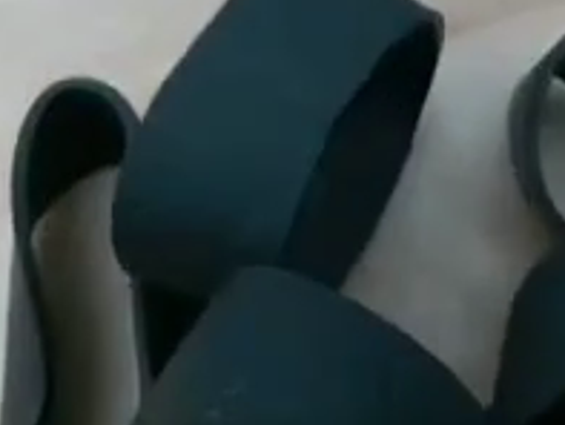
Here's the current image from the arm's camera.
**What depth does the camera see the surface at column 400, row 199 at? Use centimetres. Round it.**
approx. 13 centimetres

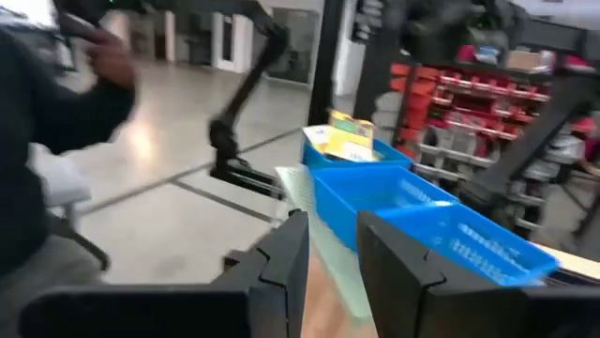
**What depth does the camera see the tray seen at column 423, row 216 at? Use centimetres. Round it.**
approx. 33 centimetres

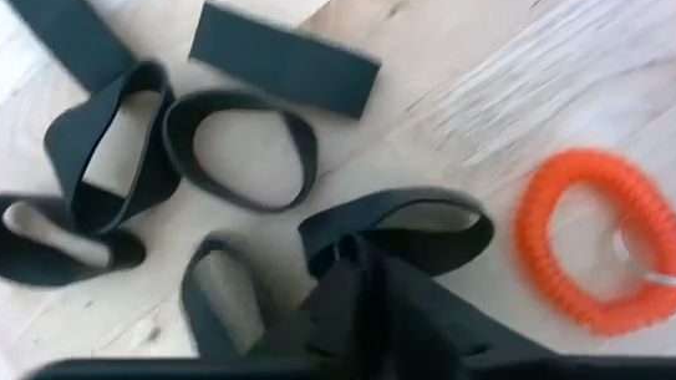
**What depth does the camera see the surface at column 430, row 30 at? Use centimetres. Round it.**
approx. 13 centimetres

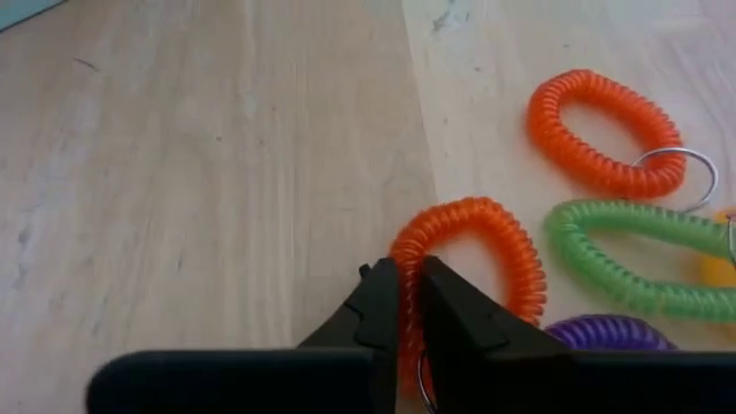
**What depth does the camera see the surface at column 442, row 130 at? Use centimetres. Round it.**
approx. 12 centimetres

